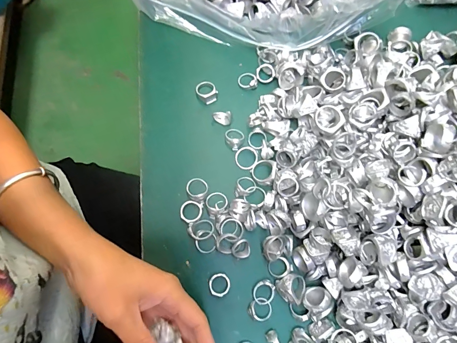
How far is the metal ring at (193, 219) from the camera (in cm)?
32.4
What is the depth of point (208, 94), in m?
0.353
